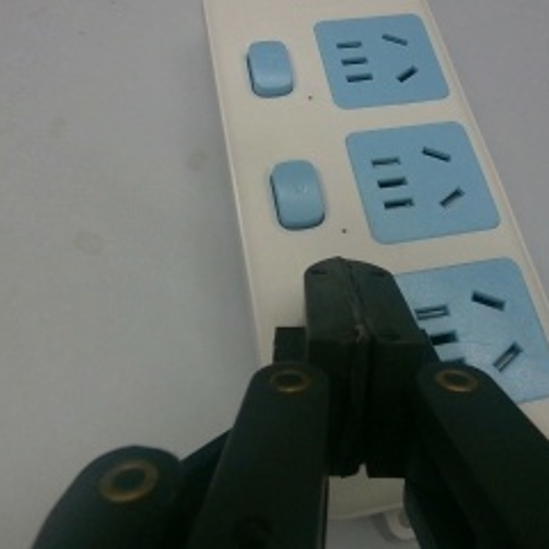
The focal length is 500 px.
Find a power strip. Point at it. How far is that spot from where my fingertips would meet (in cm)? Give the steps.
Where the fingertips would meet: at (337, 312), depth ≈ 11.2 cm
Power strip: at (364, 177), depth ≈ 12.8 cm
Forward = object depth - fingertip depth = 12.8 - 11.2 = 1.6 cm
Right of the fingertips ≈ 0.8 cm
Down from the fingertips ≈ -3.4 cm
Distance = sqrt(forward^2 + right^2 + down^2) = sqrt(1.6^2 + 0.8^2 + (-3.4)^2) = 3.8 cm
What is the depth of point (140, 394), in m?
0.132
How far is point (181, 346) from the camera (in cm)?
13.8
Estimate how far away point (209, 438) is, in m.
0.129
